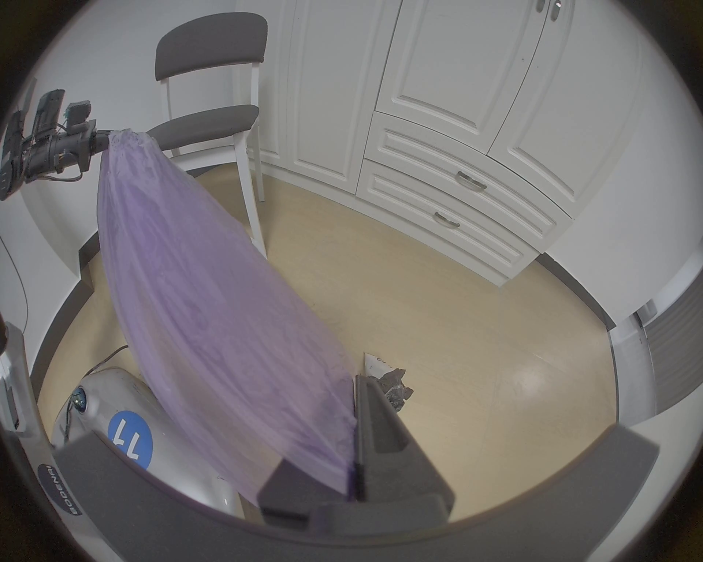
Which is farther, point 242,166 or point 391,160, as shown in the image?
point 391,160

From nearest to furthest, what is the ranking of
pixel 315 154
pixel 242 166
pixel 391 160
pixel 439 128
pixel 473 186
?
pixel 242 166 → pixel 439 128 → pixel 473 186 → pixel 391 160 → pixel 315 154

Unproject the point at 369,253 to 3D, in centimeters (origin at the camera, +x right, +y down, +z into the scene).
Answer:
(6.9, -10.7, 73.1)

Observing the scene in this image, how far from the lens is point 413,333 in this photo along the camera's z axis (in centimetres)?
56.6

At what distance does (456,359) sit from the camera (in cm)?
53.6

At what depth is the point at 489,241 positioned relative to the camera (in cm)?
64.0

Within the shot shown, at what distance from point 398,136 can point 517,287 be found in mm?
922

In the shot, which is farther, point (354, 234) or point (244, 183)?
point (354, 234)

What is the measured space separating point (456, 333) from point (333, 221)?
2.164ft

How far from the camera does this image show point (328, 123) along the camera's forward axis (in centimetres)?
60.8

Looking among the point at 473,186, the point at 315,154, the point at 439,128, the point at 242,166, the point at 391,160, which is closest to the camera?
the point at 242,166

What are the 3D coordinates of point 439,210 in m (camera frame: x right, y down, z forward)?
(0.342, -0.275, 0.669)

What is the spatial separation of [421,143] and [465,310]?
2.019 feet

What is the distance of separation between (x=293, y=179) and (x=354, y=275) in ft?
2.15

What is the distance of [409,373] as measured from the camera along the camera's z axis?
1.620ft

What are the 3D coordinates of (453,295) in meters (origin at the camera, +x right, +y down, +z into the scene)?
(0.394, 0.053, 0.684)

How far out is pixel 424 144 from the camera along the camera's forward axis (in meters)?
0.52

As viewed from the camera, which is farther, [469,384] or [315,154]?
[315,154]

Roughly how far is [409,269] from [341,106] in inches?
26.42

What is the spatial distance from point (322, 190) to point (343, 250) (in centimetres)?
39.6

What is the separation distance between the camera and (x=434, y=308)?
0.64 meters

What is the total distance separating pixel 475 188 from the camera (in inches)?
21.17

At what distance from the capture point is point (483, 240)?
25.65 inches
